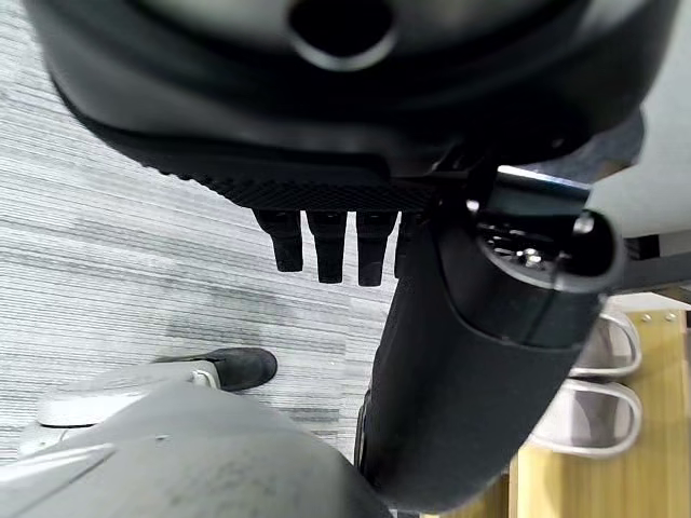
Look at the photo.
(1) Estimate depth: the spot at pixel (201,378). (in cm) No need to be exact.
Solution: The spot at pixel (201,378) has a depth from the camera of 38 cm.
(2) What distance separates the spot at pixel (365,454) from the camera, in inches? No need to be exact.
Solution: In camera coordinates, the spot at pixel (365,454) has a depth of 3 in.
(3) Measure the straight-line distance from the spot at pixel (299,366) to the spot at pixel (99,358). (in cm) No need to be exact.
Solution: The distance from the spot at pixel (299,366) to the spot at pixel (99,358) is 28 cm.
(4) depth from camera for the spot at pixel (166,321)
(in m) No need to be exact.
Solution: The spot at pixel (166,321) lies at roughly 0.49 m from the camera.
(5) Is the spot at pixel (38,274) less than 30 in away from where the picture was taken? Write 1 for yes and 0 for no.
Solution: 1
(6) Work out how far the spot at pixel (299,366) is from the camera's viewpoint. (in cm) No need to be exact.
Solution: Seen from the camera, the spot at pixel (299,366) lies at a depth of 56 cm.
